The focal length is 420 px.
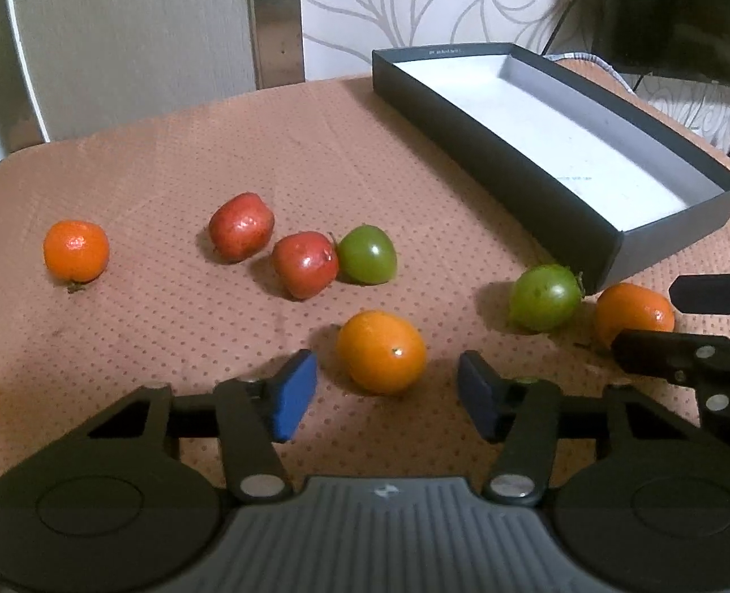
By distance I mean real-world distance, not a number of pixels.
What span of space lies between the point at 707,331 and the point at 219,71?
1.674ft

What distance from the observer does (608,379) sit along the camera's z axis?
163 mm

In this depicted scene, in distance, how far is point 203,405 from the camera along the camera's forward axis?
0.10 m

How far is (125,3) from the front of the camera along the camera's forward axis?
0.31 metres

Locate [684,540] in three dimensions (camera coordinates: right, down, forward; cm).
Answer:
(4.5, 3.7, 4.0)

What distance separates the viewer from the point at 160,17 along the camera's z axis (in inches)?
13.46

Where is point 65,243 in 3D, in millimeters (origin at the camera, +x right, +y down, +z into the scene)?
(-164, -25, 188)

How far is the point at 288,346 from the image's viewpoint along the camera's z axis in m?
0.18

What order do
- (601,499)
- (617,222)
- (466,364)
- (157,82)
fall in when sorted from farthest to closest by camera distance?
(157,82) > (617,222) > (466,364) > (601,499)

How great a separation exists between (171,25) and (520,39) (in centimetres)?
51.0

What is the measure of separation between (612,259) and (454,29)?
49.8 cm

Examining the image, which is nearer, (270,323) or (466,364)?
(466,364)

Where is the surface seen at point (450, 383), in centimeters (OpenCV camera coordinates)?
(3.5, 3.6, 16.8)

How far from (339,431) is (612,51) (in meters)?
0.69

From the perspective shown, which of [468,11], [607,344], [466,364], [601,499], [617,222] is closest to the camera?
[601,499]

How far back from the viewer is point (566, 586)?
4.0cm

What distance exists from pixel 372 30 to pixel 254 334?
1.561ft

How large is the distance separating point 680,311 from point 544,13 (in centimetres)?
58.9

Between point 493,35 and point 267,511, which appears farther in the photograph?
point 493,35

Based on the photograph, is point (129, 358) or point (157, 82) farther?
point (157, 82)

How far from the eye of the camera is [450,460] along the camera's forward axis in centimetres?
14.5

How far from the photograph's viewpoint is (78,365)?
0.566ft

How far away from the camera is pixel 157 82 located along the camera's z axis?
39.6 centimetres
